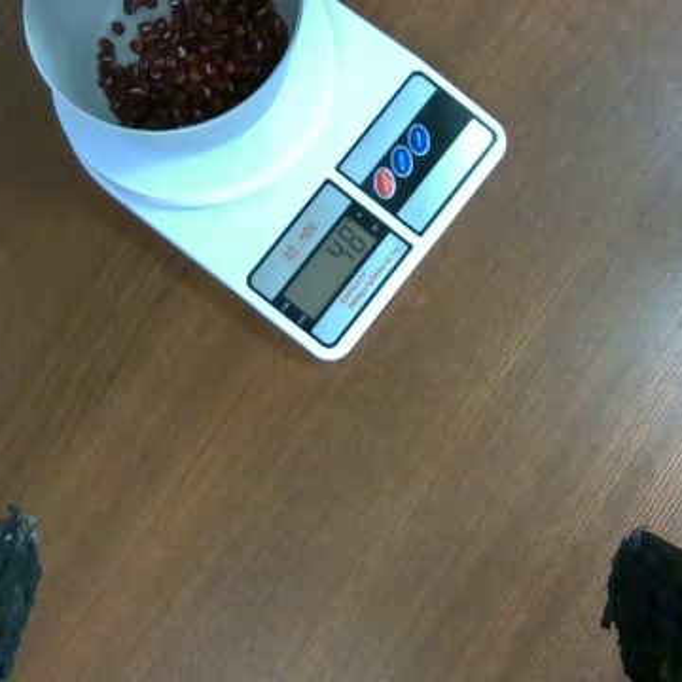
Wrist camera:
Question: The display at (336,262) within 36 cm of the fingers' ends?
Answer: Yes

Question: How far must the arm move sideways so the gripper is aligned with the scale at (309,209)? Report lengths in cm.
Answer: Left by 1.2 cm

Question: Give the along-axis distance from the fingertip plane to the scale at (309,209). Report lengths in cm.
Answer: 23.8 cm

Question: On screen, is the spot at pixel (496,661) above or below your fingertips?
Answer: Below

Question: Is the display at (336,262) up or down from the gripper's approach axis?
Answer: Down

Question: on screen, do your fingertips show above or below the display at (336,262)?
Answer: Below

